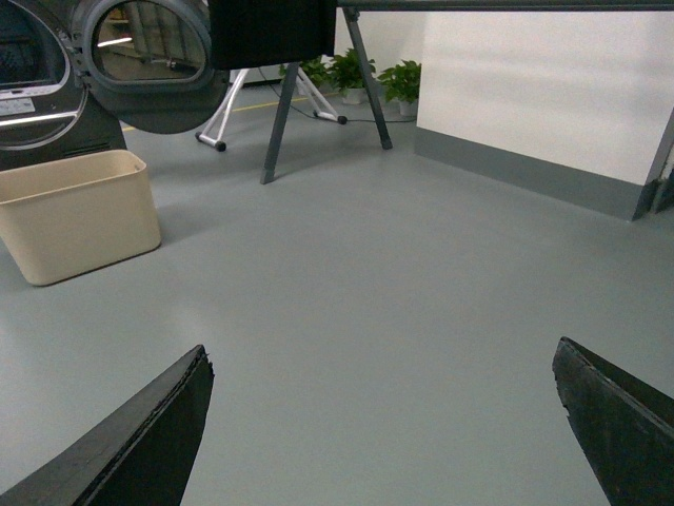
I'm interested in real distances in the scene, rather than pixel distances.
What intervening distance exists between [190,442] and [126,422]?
20mm

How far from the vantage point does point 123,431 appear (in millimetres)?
71

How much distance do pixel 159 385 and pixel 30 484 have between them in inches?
0.99

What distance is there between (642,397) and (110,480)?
3.64 inches

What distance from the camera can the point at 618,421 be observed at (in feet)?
0.260

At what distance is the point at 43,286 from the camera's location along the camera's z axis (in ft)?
3.386

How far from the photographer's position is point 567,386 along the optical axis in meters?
0.094

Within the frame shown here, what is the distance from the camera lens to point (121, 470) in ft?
0.217

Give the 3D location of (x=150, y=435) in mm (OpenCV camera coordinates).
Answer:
(-33, 31, 73)

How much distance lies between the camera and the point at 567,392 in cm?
9.4

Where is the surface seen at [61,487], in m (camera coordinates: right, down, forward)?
(-0.040, 0.033, 0.060)

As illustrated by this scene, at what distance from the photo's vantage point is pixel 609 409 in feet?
0.267

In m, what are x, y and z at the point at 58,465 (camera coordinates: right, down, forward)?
(-0.044, 0.032, 0.065)

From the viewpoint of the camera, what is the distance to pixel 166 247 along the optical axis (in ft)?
3.866

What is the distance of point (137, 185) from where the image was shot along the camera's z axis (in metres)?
1.102

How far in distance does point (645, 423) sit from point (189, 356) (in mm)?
90
